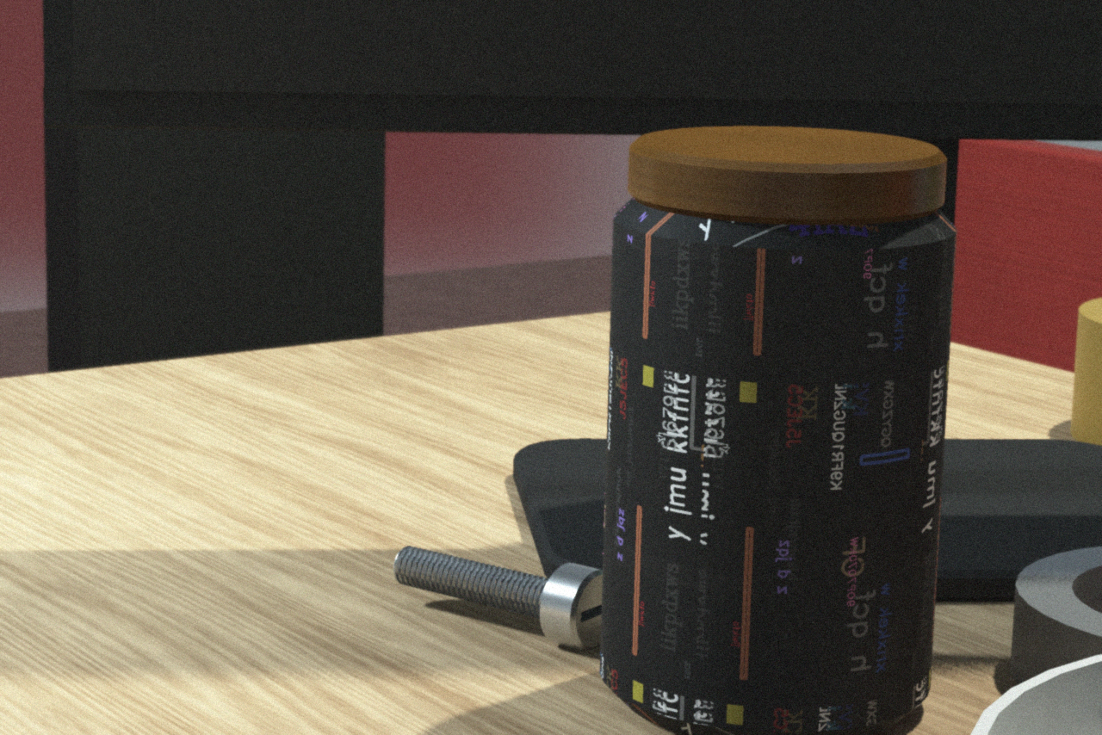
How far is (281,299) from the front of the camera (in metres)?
3.138

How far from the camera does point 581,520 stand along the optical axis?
2.655 ft

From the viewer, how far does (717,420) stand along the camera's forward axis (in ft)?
2.043

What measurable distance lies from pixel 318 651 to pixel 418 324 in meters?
4.613

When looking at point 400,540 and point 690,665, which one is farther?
point 400,540

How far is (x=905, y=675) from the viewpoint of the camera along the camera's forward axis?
64.8 cm

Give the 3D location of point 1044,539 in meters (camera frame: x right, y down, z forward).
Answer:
(0.154, 0.054, 0.801)

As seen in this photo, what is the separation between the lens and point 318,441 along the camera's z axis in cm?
94.5

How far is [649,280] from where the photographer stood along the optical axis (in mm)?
629

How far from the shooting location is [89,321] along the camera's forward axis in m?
2.994

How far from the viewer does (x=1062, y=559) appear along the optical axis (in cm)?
72.7

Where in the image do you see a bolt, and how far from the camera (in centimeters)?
[514, 591], 72.2 centimeters

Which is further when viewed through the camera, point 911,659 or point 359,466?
point 359,466

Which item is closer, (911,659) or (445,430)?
(911,659)

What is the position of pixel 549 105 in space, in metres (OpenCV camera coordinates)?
(0.000, -0.082, 0.804)

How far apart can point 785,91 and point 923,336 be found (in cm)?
19.7

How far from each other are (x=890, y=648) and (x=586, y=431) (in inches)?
13.38

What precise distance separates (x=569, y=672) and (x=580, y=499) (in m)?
0.145
